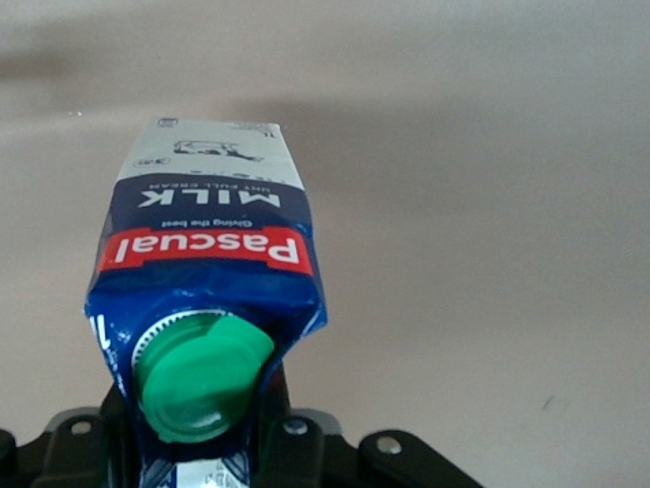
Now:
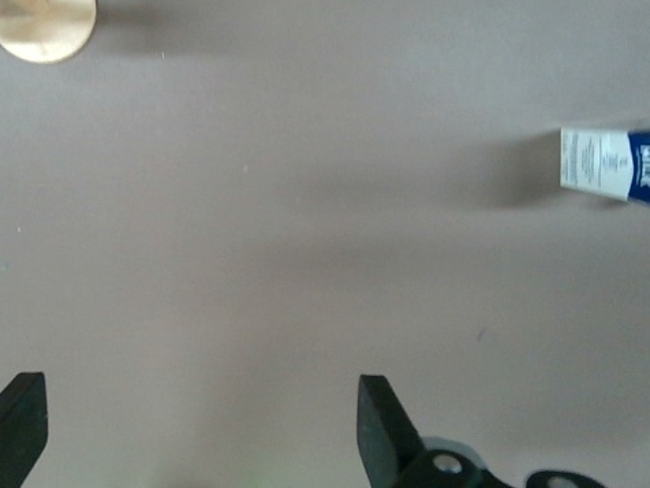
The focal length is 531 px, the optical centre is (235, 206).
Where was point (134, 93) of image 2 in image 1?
[51, 168]
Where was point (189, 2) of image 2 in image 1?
[101, 33]
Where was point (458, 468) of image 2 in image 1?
on the gripper
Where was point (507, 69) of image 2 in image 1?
[567, 61]
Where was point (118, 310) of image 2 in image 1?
hidden
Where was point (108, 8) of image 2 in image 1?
out of view
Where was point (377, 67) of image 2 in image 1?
[380, 86]
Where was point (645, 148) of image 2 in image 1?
out of view
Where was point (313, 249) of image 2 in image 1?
[319, 330]
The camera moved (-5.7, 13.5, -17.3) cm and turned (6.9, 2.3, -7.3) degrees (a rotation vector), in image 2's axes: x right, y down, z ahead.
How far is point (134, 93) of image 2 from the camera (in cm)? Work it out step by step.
Match in image 1: (51, 168)
Lens distortion: small
Corrected for the turn = (51, 168) rotated by (-6.9, -2.3, 7.3) degrees = (30, 207)
Disparity in y = 207 - 93 = 114 px
Pixels from centre = 207 - 206 = 1 px
Depth = (focal length × move down - pixels from centre × move ahead) / disparity = (531 × 13.5 - 1 × (-17.3)) / 114 = (7168.5 - (-17.3)) / 114 = 7185.8 / 114 = 63.0 cm
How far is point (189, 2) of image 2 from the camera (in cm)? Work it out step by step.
Match in image 1: (101, 33)
Lens distortion: small
Corrected for the turn = (101, 33) rotated by (-6.9, -2.3, 7.3) degrees = (102, 83)
Disparity in x = 102 - 189 = -87 px
Pixels from centre = 102 - 235 = -133 px
Depth = (focal length × move right - pixels from centre × move ahead) / disparity = (531 × (-5.7) - (-133) × (-17.3)) / (-87) = (-3026.7 - 2300.9) / (-87) = -5327.6 / (-87) = 61.2 cm
